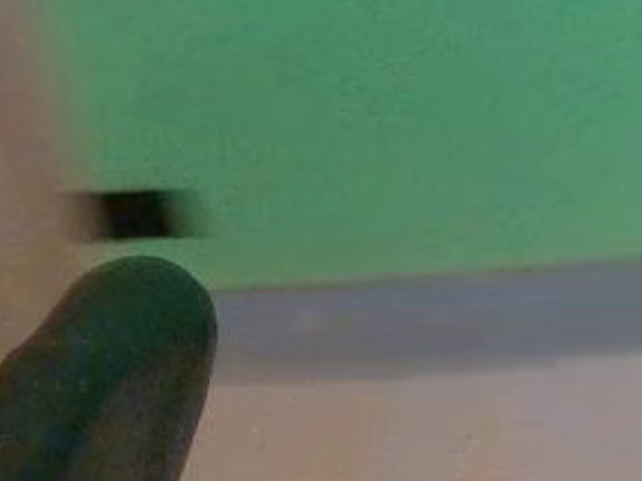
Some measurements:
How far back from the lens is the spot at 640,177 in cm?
31.2 cm
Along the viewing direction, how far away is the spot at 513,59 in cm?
28.8 cm
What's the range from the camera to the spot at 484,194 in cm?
31.3 cm
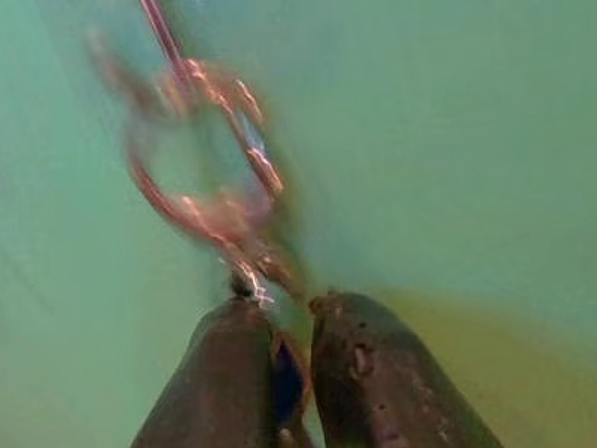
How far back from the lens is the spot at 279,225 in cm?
10.1 cm
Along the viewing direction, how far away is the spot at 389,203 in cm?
9.2 cm
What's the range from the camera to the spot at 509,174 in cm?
8.3 cm
